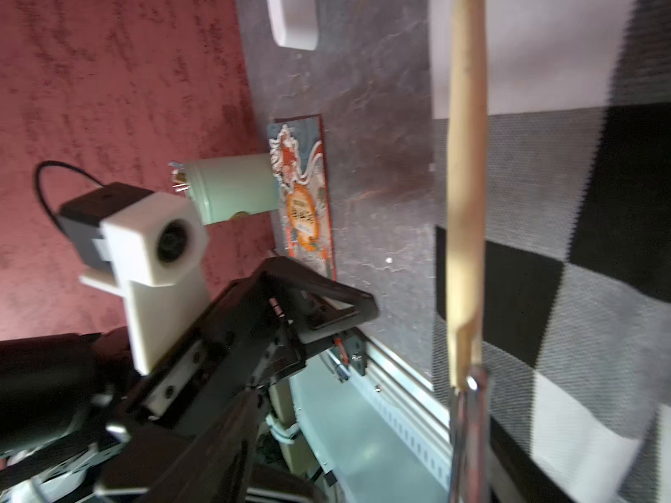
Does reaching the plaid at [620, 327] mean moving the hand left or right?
right
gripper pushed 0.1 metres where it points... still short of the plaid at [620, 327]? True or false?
false
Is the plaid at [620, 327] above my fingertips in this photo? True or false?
true
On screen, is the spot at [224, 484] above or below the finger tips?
below
